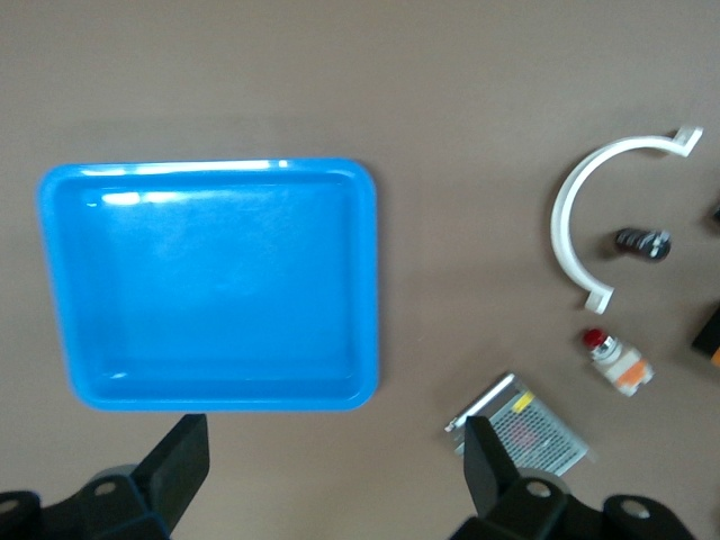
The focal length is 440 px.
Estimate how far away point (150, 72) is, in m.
0.42
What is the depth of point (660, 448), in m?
0.52
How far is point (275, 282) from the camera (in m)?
0.47
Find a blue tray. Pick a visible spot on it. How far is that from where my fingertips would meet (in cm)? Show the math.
Where the fingertips would meet: at (336, 439), depth ≈ 16.4 cm
Blue tray: at (216, 281), depth ≈ 47.1 cm
Ahead = object depth − fingertip depth = 47.1 − 16.4 = 30.7 cm
Right of the fingertips ≈ -14.9 cm
Down from the fingertips ≈ -5.5 cm
Distance = √(ahead² + right² + down²) = √(30.7² + (-14.9)² + (-5.5)²) = 34.6 cm
